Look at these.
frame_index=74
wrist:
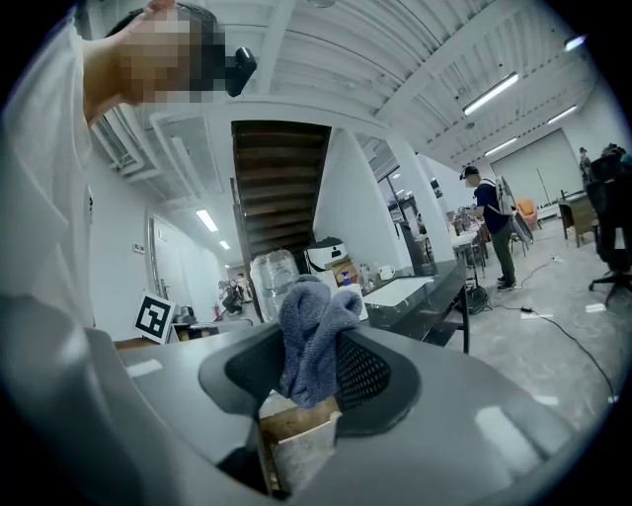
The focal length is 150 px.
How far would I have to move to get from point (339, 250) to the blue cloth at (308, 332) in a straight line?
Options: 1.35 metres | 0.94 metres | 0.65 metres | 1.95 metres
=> 1.95 metres
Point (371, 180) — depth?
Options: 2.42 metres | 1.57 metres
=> 1.57 metres
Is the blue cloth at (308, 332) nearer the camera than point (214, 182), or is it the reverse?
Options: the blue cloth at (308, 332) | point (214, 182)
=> the blue cloth at (308, 332)
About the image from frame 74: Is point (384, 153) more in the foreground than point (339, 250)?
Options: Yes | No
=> No
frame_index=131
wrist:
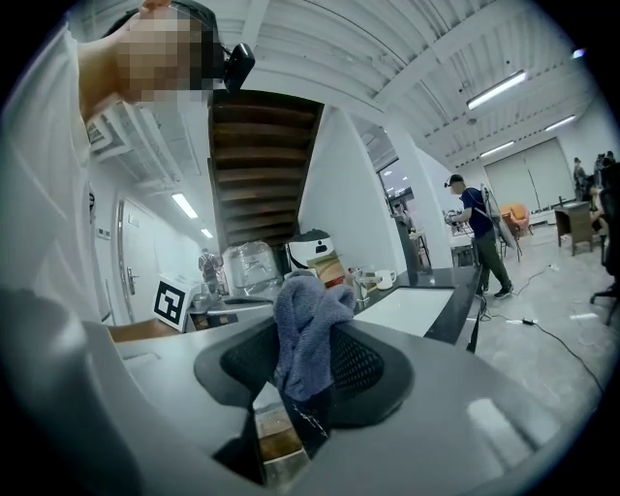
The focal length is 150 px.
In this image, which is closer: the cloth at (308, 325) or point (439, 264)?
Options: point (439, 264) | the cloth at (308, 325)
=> the cloth at (308, 325)
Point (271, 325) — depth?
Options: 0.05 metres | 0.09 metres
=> 0.09 metres
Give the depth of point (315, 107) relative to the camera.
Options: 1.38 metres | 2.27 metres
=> 1.38 metres
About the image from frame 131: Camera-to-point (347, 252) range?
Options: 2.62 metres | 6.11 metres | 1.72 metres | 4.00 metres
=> 1.72 metres
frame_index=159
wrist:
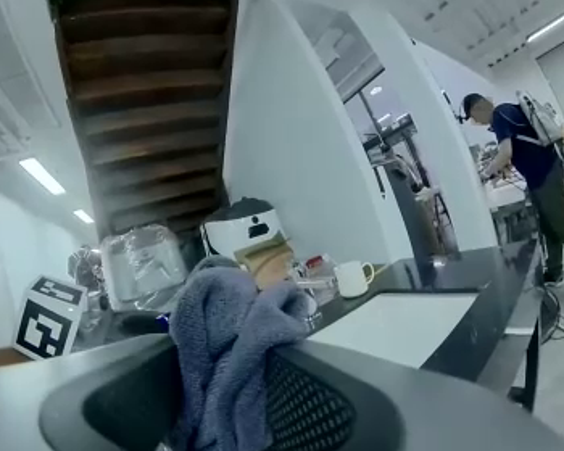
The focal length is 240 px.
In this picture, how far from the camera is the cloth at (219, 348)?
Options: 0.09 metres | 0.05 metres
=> 0.09 metres
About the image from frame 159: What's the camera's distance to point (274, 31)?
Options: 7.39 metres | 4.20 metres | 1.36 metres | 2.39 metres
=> 1.36 metres
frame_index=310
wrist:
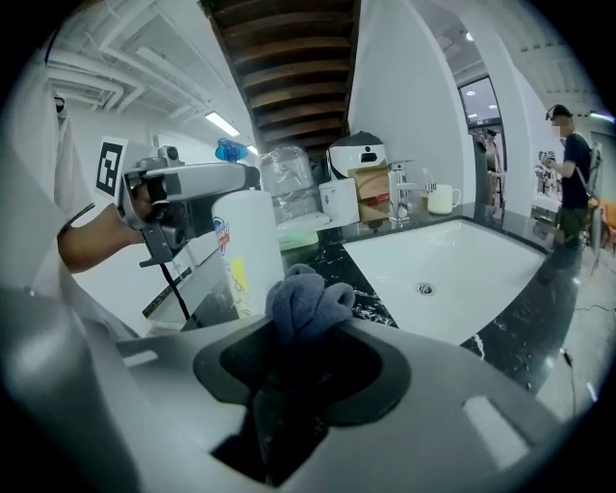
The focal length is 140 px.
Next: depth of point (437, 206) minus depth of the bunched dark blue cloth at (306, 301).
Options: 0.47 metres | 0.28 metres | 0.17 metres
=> 0.28 metres
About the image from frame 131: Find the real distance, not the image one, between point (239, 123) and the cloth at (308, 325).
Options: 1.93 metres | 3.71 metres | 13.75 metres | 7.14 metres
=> 1.93 metres
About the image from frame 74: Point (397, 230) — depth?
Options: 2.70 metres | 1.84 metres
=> 1.84 metres
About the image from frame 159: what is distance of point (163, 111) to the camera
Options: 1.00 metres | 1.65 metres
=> 1.65 metres
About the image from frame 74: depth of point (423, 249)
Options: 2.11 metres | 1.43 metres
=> 2.11 metres
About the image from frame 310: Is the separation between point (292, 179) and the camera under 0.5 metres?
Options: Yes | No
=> No
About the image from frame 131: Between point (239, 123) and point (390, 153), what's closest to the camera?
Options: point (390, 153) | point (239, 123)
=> point (239, 123)
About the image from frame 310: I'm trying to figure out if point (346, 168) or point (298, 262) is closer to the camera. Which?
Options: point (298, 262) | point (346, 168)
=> point (298, 262)
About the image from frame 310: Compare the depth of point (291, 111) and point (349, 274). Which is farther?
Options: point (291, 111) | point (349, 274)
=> point (291, 111)
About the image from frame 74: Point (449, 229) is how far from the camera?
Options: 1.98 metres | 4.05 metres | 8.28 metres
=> 1.98 metres
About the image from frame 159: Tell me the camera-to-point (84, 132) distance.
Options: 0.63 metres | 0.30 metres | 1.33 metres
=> 1.33 metres
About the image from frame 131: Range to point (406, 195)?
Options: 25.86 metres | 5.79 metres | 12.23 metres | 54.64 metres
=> 5.79 metres
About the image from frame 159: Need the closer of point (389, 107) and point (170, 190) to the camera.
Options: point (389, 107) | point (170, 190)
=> point (170, 190)
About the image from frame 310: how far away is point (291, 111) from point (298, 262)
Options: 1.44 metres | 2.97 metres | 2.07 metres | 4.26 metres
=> 2.07 metres
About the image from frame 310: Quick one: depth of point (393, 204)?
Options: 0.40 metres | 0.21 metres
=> 0.40 metres
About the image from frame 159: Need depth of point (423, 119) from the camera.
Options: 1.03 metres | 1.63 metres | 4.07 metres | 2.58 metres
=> 1.63 metres
